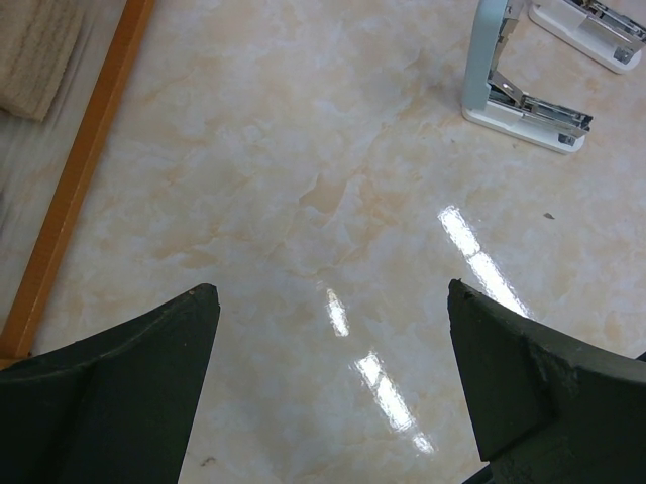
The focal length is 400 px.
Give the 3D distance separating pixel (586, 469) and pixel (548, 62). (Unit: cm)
37.9 cm
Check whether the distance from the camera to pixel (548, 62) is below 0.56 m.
yes
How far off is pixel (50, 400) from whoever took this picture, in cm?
6.4 cm
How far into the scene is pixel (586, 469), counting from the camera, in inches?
2.7 in
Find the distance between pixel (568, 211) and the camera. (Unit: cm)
32.9 cm
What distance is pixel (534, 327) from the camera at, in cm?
9.8 cm
